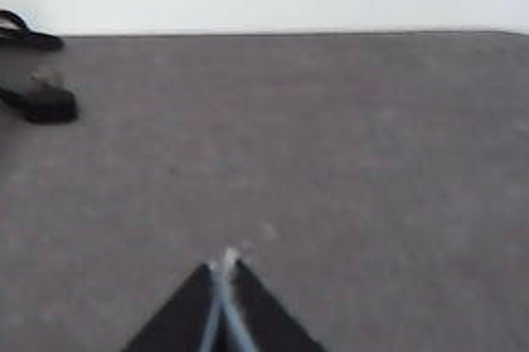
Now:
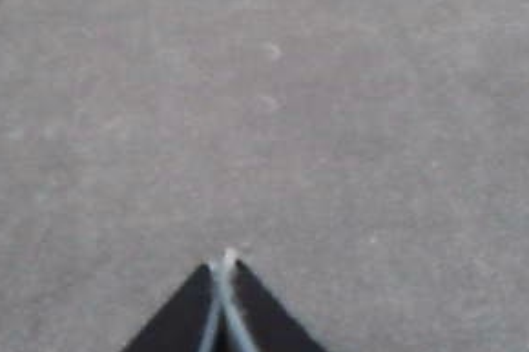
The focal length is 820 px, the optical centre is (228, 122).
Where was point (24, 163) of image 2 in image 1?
[22, 350]
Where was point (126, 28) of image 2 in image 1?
[127, 207]
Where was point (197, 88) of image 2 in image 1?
hidden
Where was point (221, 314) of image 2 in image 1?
on the gripper
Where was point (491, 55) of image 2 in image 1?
[479, 239]
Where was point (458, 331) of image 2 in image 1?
out of view
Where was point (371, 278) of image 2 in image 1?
out of view
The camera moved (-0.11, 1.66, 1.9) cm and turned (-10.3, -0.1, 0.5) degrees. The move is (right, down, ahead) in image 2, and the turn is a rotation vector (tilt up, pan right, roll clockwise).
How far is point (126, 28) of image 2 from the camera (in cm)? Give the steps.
Same point in image 1: (127, 207)
Lens distortion: small
Without the rotation = (127, 207) rotated by (10.3, 0.1, -0.5) degrees = (129, 60)
Disparity in y = 60 - 28 = 32 px
Pixels from centre = 60 - 122 = -62 px
Depth = (focal length * move down - pixels from centre * move ahead) / disparity = (820 * 1.66 - (-62) * 1.9) / 32 = (1361.2 - (-117.8)) / 32 = 1479 / 32 = 46.2 cm
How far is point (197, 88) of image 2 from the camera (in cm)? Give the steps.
Same point in image 1: hidden, so can't triangulate
Depth by eye: about 40.9 cm
